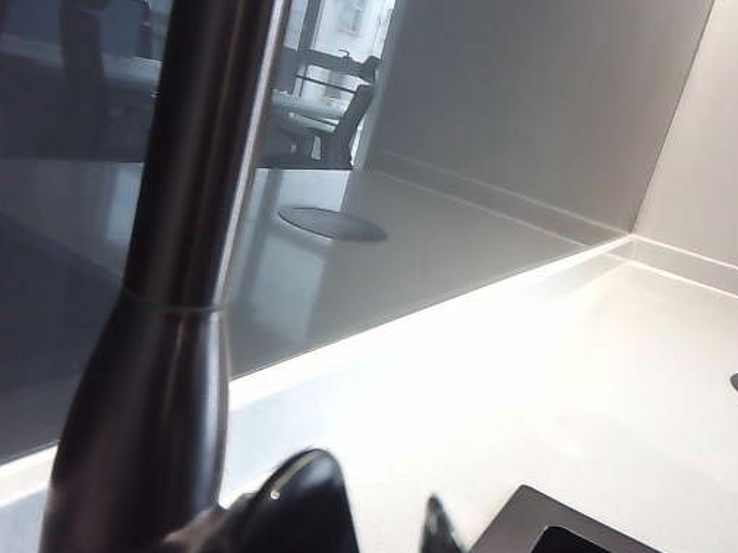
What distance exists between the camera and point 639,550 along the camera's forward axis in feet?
1.17

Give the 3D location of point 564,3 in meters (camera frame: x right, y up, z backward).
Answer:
(0.172, 0.241, -0.571)

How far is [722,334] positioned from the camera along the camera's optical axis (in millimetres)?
899

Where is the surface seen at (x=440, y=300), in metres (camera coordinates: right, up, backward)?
(0.059, -0.020, -0.551)

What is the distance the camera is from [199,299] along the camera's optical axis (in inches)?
6.06

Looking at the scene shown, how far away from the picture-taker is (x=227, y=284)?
0.528 ft

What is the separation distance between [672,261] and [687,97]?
297 mm

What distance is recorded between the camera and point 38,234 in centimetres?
21.8

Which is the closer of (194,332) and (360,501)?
(194,332)

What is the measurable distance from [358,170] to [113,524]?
0.26m

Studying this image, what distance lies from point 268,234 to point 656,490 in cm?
30.7

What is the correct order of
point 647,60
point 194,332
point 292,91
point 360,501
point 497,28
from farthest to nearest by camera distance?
point 647,60
point 497,28
point 360,501
point 292,91
point 194,332

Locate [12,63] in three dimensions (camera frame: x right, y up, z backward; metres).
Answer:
(-0.100, 0.060, -0.192)

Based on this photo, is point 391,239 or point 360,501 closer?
point 360,501

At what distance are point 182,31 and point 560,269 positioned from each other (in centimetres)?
74.2

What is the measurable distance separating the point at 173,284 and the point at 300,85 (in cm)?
18.7

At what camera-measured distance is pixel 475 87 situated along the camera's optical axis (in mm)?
479

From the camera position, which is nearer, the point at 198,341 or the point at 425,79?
the point at 198,341

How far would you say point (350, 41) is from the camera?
337 millimetres

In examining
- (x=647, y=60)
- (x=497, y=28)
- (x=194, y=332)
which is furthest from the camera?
(x=647, y=60)

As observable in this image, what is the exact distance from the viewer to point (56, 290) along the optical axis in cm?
23.1

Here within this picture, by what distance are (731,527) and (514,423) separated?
15.0cm

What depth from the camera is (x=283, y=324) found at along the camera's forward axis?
0.37 m
